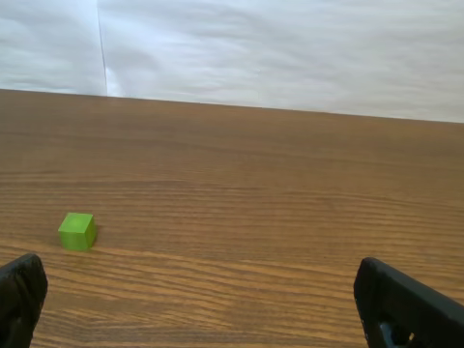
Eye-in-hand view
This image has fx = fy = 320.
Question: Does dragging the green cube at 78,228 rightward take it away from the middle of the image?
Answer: no

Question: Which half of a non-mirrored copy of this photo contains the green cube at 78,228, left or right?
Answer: left

